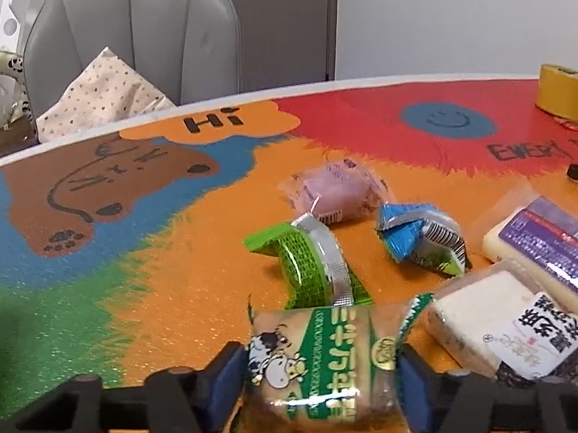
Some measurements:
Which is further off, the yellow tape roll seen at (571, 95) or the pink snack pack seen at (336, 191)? The yellow tape roll is further away.
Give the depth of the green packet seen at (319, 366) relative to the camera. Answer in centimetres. About 14.1 cm from the camera.
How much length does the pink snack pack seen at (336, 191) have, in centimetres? It comes to about 5.4 cm.
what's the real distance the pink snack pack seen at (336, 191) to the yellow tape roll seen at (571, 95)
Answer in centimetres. I get 34.2 cm.
